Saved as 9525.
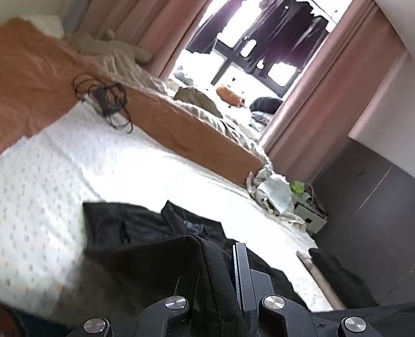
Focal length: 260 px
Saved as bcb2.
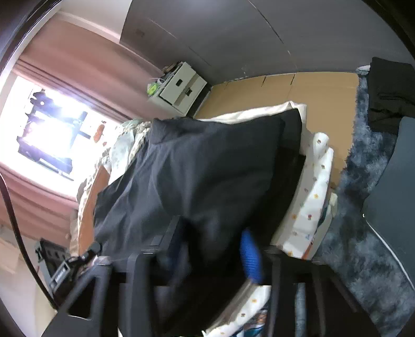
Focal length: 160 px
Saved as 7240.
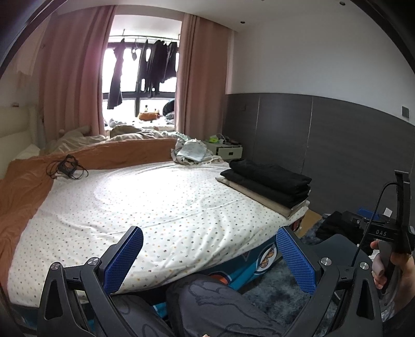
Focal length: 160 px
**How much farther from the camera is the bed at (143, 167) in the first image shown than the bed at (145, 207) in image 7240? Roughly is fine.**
0.3m

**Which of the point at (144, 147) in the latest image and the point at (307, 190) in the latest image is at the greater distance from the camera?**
the point at (144, 147) in the latest image

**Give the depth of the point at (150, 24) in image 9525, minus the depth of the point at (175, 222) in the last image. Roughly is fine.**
1.1m

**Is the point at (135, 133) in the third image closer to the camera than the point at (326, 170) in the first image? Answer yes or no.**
yes

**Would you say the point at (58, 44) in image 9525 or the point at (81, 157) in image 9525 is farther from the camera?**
the point at (58, 44) in image 9525

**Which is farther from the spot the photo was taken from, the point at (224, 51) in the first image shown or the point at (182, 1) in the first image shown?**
the point at (224, 51) in the first image shown

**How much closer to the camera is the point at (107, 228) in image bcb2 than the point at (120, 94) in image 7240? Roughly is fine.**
1.5m

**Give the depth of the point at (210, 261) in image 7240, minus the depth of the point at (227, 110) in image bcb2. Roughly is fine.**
-0.7m

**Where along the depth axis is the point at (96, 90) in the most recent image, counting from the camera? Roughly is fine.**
1.2m

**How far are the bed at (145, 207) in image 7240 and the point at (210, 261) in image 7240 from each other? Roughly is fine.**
0.3m

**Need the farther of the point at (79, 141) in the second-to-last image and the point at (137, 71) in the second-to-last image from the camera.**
the point at (79, 141) in the second-to-last image

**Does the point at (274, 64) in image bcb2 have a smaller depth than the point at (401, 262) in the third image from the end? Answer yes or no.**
yes

